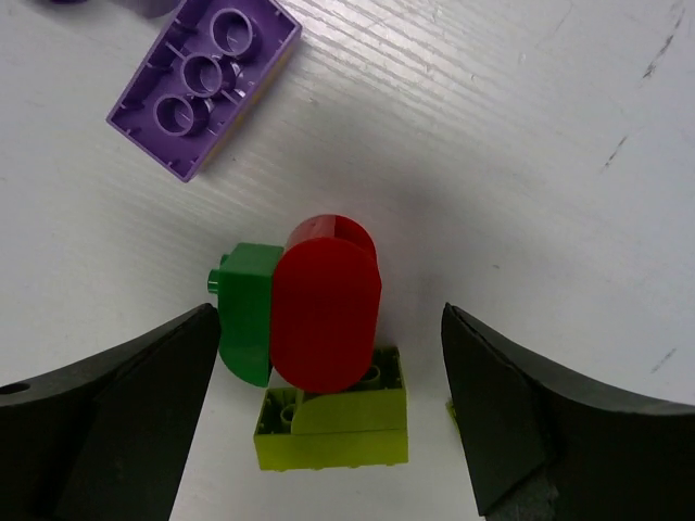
(1) To keep the purple brick at (204, 81) from colliding with the red brick at (327, 287), which sideways direction in the image should it not be moved, right or left?
a: right
b: left
Solution: a
(2) Dragging the mouse pointer from the red brick at (327, 287) to the purple brick at (204, 81) in this image, which way would it move, right or left?
a: right
b: left
Solution: b
